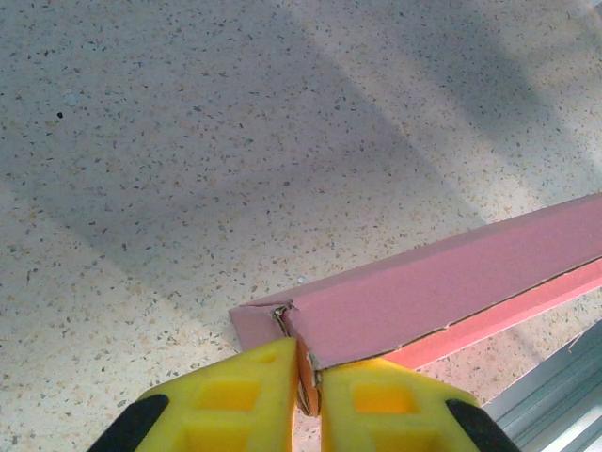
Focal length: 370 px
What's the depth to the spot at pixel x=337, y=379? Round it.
approx. 3 in
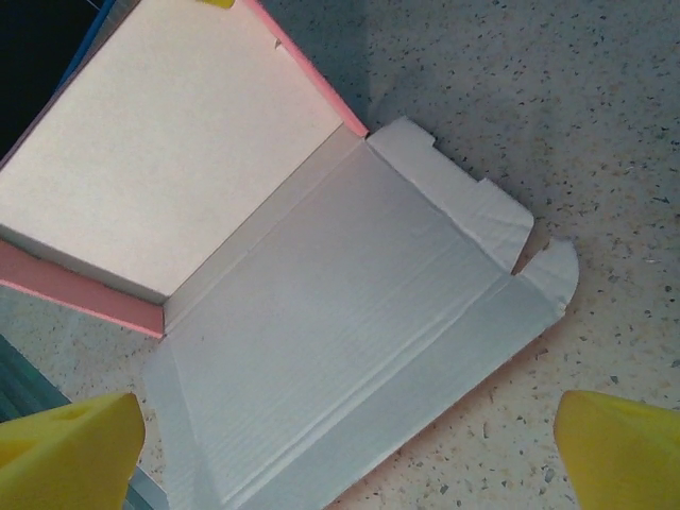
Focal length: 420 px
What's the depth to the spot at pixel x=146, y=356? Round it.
approx. 12 in
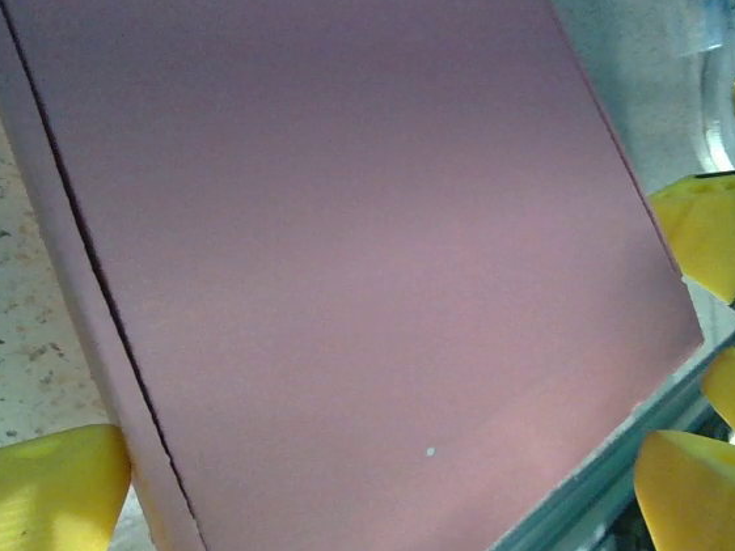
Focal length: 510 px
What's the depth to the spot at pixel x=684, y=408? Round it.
approx. 16 in
